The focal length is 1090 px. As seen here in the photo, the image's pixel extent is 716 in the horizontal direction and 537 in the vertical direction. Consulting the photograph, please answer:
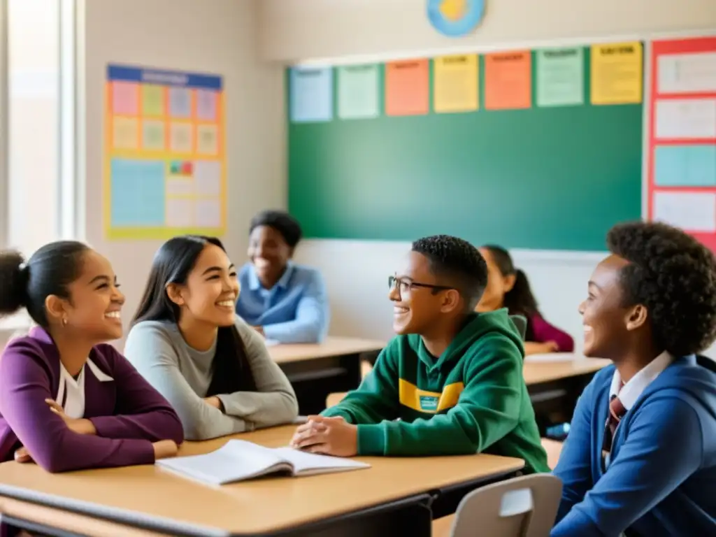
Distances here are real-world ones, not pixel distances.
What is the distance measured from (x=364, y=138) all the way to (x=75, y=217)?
5.66 feet

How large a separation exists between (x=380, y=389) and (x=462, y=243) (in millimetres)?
429

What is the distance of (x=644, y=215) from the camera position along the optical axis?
5352 mm

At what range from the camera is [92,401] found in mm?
2631

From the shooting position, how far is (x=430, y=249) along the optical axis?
108 inches

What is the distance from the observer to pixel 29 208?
568 centimetres

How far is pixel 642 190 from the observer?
535cm

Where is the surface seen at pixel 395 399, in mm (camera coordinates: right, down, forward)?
(96, 338, 2816)

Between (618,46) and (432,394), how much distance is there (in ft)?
10.6

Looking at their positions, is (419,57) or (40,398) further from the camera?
(419,57)

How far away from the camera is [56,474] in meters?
2.35

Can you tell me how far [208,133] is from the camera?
6.45 meters

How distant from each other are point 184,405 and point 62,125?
342 centimetres

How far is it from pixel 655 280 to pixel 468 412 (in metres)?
0.56

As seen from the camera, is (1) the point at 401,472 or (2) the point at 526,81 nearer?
(1) the point at 401,472

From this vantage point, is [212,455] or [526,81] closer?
[212,455]

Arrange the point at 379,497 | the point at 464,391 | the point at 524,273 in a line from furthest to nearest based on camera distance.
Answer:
the point at 524,273 > the point at 464,391 > the point at 379,497

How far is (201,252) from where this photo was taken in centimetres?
305

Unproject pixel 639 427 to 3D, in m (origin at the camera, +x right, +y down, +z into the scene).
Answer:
(0.55, 0.31, 2.12)

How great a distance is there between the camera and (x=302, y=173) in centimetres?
673

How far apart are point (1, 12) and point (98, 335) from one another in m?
3.40

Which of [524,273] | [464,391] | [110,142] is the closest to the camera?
[464,391]

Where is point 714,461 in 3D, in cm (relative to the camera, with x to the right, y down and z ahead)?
(69, 38, 213)
